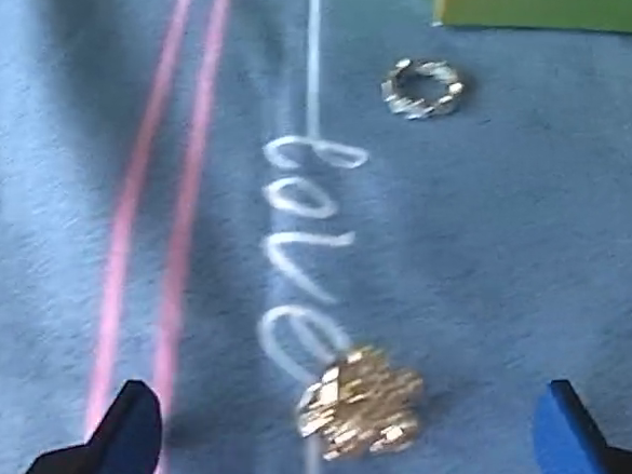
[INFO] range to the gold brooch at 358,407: 12.8cm
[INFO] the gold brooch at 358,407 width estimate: 2.2cm
